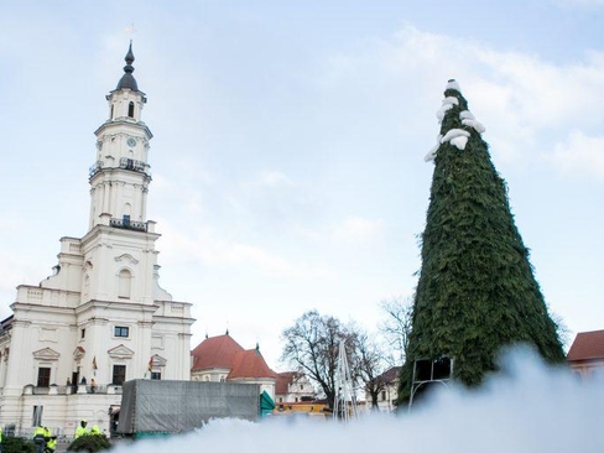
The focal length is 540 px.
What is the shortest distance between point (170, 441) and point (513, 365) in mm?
6322

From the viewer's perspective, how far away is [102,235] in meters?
51.3

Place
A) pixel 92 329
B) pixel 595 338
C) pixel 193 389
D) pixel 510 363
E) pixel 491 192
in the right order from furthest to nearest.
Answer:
pixel 595 338, pixel 92 329, pixel 193 389, pixel 491 192, pixel 510 363

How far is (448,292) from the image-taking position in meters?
11.6

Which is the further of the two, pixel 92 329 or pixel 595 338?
pixel 595 338

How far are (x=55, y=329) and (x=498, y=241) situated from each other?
50.4 metres

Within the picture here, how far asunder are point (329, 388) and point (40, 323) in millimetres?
30619

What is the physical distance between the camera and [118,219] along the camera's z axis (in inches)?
2121

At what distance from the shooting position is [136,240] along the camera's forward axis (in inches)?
2093

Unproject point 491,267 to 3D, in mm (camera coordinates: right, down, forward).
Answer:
(3890, 845, 11520)

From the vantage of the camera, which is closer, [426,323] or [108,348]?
[426,323]

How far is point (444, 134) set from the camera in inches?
546

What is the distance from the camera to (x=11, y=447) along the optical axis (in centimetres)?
1810

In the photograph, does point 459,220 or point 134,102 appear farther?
point 134,102

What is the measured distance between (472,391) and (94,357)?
44.4 metres

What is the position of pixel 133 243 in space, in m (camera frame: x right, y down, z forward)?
(-16.72, 1.65, 52.97)

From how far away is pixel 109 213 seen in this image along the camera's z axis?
53.5m

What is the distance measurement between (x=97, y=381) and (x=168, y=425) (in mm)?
23218

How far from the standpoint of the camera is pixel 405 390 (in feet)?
39.1

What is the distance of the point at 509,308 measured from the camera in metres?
11.2

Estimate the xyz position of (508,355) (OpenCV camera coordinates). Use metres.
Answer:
(3.89, 2.45, 10.70)

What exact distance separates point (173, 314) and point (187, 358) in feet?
15.5

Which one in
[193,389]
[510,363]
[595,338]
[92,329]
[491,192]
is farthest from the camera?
[595,338]
